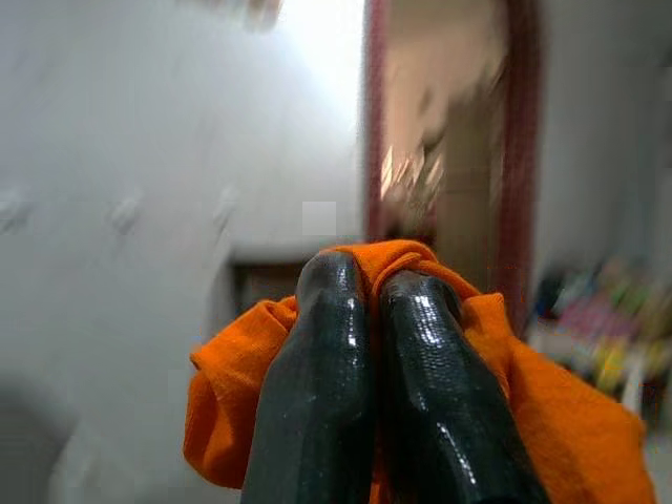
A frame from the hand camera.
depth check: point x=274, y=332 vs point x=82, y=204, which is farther point x=82, y=204
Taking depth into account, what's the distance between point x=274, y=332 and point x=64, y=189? 982 mm
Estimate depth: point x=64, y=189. 887 mm
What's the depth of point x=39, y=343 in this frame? 872 mm
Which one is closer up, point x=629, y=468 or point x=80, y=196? point x=629, y=468
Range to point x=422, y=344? 65 mm
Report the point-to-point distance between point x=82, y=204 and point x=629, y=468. 1028 mm
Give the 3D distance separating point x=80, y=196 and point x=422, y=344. 1016 mm
